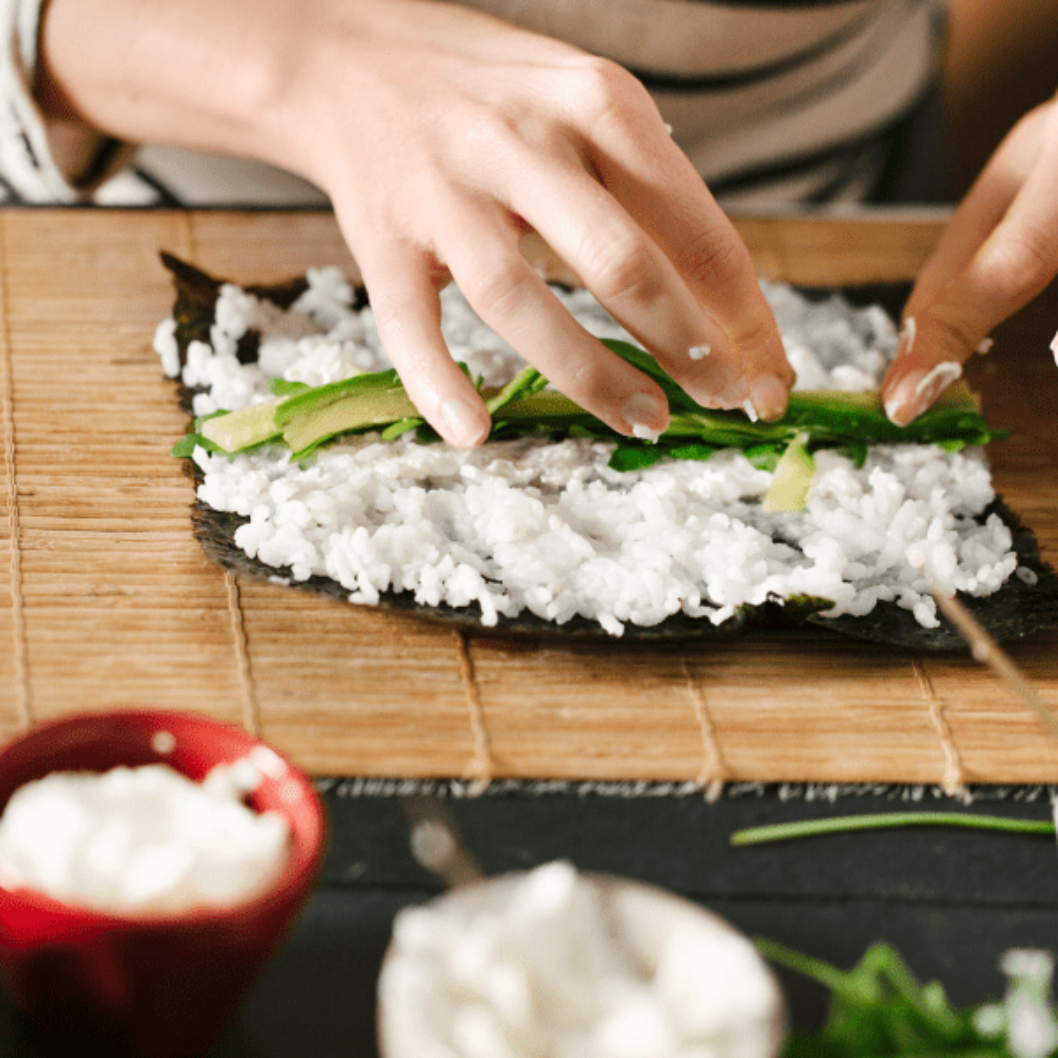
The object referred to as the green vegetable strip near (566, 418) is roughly 19 cm long.
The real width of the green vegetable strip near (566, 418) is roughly 3 cm.
